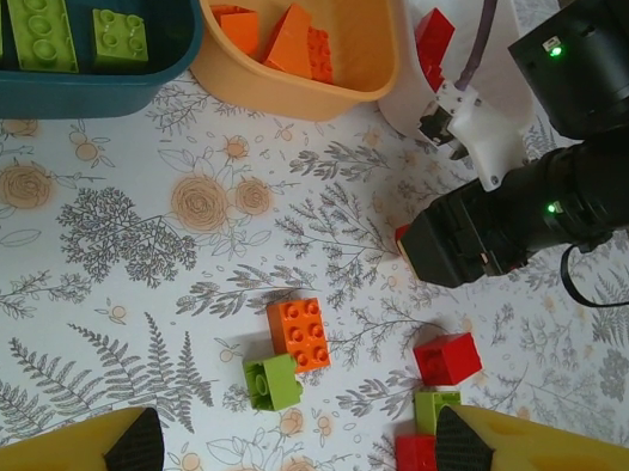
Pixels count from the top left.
(1) Suppose someone pokes the red brick @ (447, 358) so it slides right in the picture; does it go toward the centre or away from the centre of the frame?
Solution: away from the centre
(2) Working rightmost-first in the camera view, which should be grasped before the other, the red brick @ (447, 358) or the green brick @ (272, 381)?
Solution: the red brick
